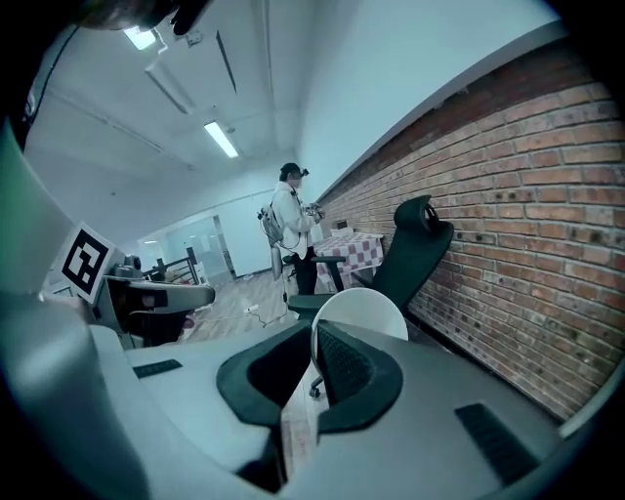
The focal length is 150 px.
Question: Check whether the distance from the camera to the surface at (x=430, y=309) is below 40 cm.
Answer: no

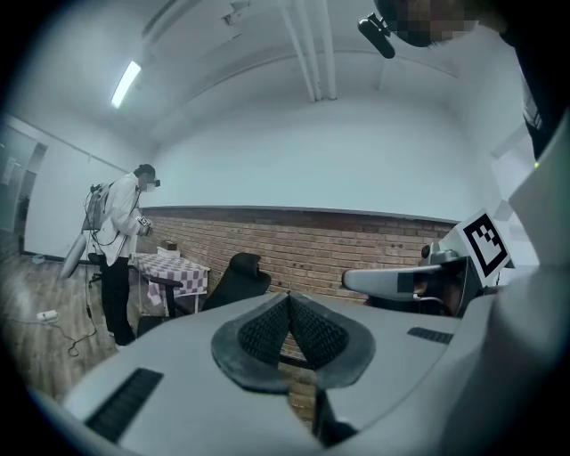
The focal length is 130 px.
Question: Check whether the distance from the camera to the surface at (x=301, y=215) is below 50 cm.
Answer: no

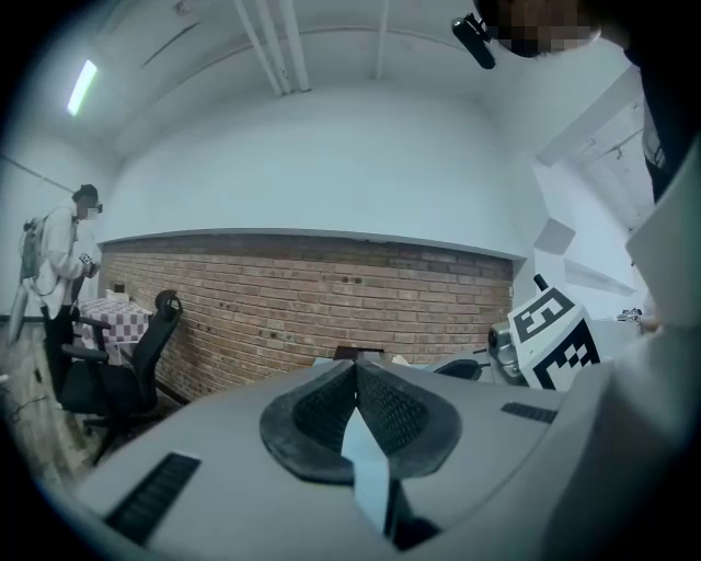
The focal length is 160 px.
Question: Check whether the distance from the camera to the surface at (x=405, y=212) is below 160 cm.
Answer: yes

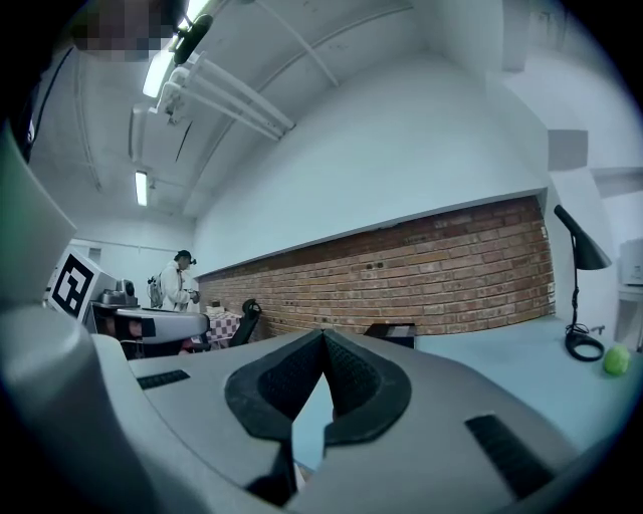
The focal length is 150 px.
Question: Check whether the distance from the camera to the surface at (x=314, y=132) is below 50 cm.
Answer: no

